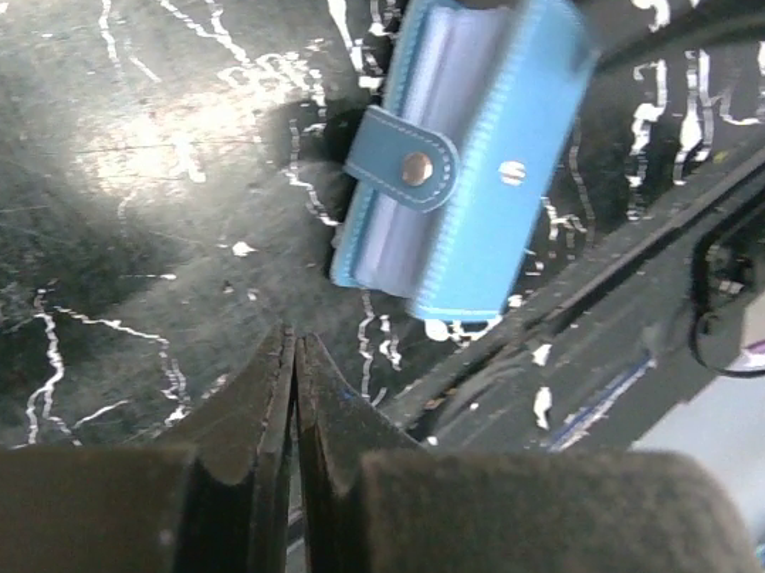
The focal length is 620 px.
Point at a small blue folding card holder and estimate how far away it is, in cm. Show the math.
Pixel: (461, 138)
Opposite edges: (402, 296), (510, 8)
Size in the image = sqrt((510 - 402)**2 + (296 - 8)**2) = 308 px
True size ~ 9.2 cm
Depth = focal length * true size / size in the image = 620 * 9.2 / 308 = 18.5 cm
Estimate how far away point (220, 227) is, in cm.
19.5
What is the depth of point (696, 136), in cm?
31.5
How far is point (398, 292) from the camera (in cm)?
20.1
